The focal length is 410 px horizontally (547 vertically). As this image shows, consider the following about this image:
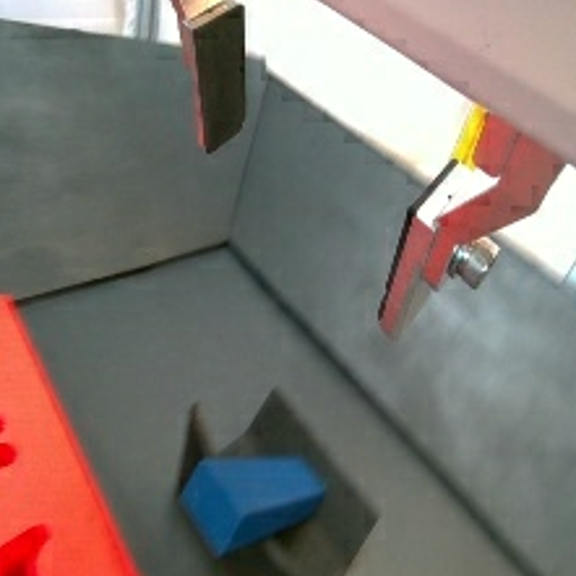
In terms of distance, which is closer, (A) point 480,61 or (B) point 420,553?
(A) point 480,61

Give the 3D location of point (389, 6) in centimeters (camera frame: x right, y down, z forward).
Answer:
(1.8, -3.8, 7.3)

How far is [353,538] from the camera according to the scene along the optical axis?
12.59 inches

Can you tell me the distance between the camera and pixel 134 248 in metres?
0.466

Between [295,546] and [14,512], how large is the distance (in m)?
0.192

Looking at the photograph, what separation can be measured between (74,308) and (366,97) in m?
0.488

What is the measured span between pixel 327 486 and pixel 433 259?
262 mm

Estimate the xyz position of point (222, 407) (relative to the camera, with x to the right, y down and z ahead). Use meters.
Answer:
(-0.062, 0.086, 0.388)

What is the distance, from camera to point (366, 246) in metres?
0.511

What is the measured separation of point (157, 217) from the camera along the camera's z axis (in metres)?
0.490

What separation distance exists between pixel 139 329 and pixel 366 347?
25.0 cm

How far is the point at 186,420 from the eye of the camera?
0.365 meters

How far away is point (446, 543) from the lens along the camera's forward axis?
36.9 cm

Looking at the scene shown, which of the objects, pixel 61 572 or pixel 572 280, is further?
pixel 572 280

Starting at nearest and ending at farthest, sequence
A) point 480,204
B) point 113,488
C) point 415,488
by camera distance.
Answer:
point 480,204 < point 113,488 < point 415,488

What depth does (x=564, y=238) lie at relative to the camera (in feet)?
1.675

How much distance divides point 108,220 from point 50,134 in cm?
8.5

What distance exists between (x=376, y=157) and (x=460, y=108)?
13.7cm

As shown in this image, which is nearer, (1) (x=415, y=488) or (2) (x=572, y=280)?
(1) (x=415, y=488)

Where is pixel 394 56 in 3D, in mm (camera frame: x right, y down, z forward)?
(162, -264, 623)

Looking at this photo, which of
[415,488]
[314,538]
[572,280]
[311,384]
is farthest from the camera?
[572,280]

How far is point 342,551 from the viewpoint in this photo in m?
0.320

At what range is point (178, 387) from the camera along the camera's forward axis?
386 millimetres
